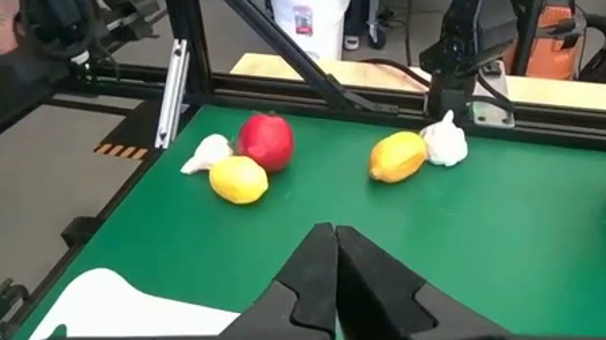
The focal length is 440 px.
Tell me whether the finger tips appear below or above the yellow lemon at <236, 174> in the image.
below
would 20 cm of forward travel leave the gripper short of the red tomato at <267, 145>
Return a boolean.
true
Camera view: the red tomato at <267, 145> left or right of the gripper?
left
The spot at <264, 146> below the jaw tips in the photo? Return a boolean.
false
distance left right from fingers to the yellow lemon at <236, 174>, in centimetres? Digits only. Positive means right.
-7.5
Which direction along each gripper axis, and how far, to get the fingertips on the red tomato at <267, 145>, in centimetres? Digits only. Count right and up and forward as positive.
[-4.2, -9.4, 38.1]
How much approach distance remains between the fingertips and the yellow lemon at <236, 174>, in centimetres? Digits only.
34.7
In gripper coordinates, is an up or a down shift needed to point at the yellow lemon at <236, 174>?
down
